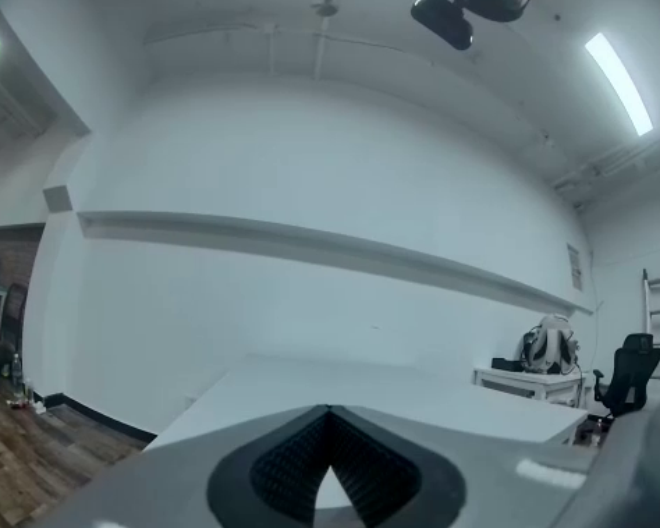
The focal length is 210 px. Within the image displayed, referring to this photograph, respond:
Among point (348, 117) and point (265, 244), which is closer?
point (265, 244)

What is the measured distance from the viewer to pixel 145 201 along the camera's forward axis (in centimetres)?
101.2

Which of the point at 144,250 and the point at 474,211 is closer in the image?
the point at 144,250

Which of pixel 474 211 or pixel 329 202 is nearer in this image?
pixel 329 202

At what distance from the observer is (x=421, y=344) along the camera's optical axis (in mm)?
1181

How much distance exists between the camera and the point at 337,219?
116.2cm

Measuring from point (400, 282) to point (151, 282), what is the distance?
4.955 ft

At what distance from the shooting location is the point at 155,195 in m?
1.031

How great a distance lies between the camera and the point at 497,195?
1.504m

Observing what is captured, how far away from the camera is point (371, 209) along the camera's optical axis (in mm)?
1217

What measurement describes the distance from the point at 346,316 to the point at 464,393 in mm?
707

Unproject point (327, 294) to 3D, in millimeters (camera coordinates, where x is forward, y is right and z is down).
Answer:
(1170, -12, 172)

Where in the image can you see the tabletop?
(339, 382)

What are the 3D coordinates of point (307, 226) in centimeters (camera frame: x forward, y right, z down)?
(111.8, -12.1, -20.1)

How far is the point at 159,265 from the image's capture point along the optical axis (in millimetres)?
1050

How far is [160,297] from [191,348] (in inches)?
13.98

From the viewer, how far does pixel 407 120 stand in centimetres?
152.3

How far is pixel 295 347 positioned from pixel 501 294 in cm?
160.7
